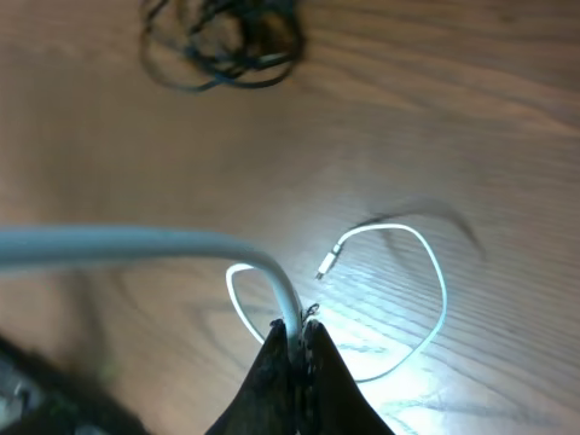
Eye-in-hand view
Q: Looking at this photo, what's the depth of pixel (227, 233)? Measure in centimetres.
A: 35 centimetres
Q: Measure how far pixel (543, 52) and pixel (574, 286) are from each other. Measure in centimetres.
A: 15 centimetres
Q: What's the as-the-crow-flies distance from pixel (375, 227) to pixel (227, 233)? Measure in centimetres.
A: 13 centimetres
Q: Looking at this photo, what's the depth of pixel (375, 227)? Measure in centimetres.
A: 29 centimetres
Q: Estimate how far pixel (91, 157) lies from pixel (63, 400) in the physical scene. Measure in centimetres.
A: 28 centimetres
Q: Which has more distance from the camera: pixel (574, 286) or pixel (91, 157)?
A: pixel (91, 157)
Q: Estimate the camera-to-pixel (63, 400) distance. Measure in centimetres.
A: 45 centimetres
